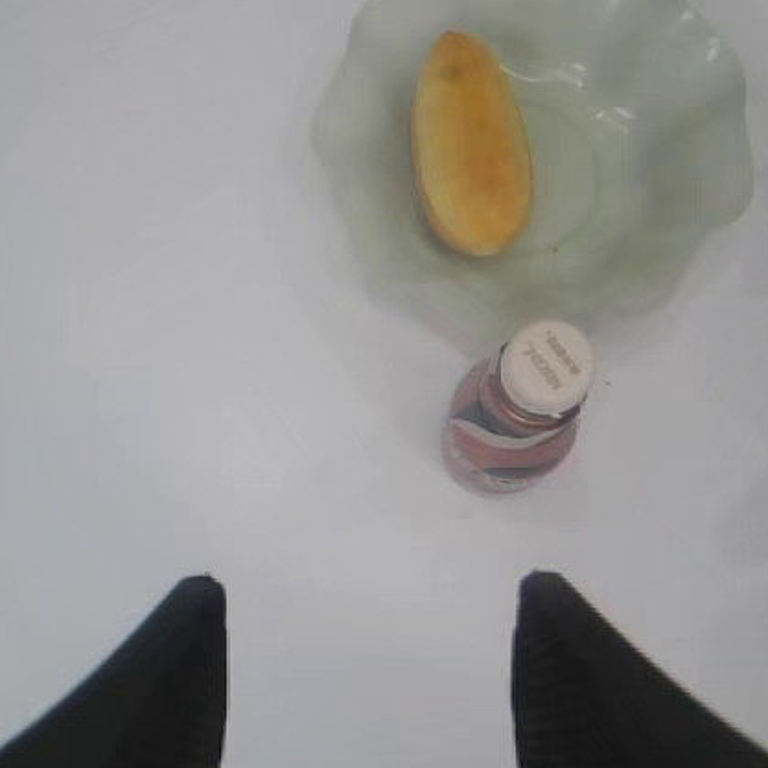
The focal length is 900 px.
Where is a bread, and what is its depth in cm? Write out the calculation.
Location: (472, 164)
Endpoints: (451, 31), (486, 255)
Apparent span = sqrt((486 - 451)^2 + (255 - 31)^2) = 227 px
Physical span ≈ 11.8 cm
Distance = focal length * physical span / apparent span = 900 * 11.8 / 227 = 46.8 cm
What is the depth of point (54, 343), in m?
0.495
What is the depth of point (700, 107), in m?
0.472
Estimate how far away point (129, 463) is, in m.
0.479
